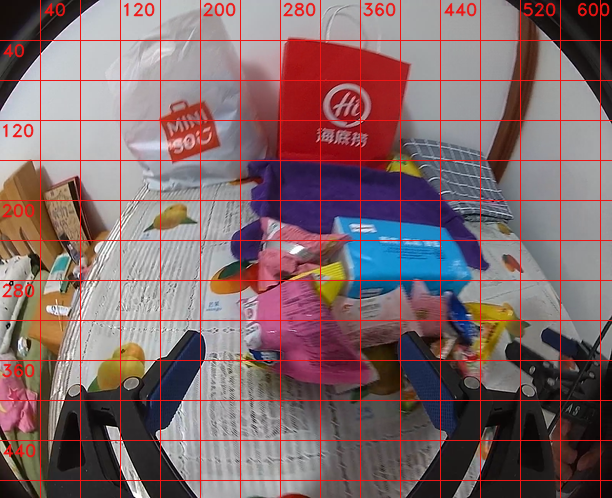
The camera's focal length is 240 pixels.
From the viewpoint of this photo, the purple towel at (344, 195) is forty centimetres away.
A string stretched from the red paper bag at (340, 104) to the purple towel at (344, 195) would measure seventeen centimetres.
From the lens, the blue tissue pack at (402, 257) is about twenty-two centimetres away.
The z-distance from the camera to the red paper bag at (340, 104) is thirty-three centimetres.
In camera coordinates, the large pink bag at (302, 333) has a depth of fifteen centimetres.
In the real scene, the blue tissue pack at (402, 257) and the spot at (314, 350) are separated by thirteen centimetres, point to point.
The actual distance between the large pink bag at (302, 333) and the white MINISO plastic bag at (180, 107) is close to thirty-six centimetres.
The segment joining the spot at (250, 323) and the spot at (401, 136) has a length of fifty-seven centimetres.
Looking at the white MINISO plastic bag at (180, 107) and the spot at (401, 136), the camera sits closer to the white MINISO plastic bag at (180, 107).
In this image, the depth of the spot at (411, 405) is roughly sixteen centimetres.
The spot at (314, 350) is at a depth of fifteen centimetres.
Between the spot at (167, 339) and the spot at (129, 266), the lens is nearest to the spot at (167, 339).
